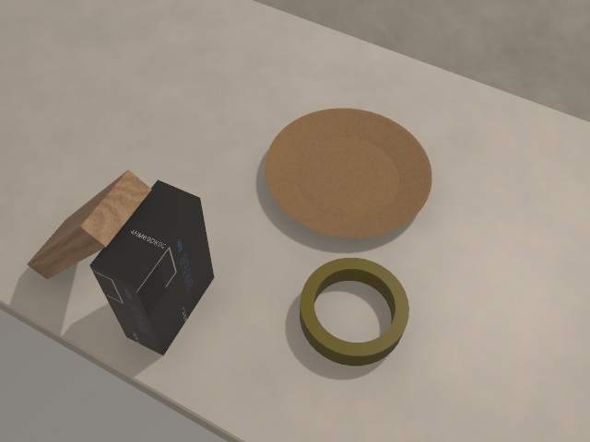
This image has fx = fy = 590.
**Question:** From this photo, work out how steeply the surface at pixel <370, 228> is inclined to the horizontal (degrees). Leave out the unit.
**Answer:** 24

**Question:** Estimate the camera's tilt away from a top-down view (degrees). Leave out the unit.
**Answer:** 34

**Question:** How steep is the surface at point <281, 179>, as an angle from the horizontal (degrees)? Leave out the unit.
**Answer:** 23

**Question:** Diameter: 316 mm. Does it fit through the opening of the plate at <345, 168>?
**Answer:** no

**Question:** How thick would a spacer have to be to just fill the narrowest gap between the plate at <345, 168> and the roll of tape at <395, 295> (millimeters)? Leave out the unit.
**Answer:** 27

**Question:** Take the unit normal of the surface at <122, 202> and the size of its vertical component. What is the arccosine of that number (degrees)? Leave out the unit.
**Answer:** 38

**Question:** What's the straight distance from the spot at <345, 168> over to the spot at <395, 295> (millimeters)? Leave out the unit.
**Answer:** 176

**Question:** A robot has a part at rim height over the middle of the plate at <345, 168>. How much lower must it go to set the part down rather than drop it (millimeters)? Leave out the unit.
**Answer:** 14

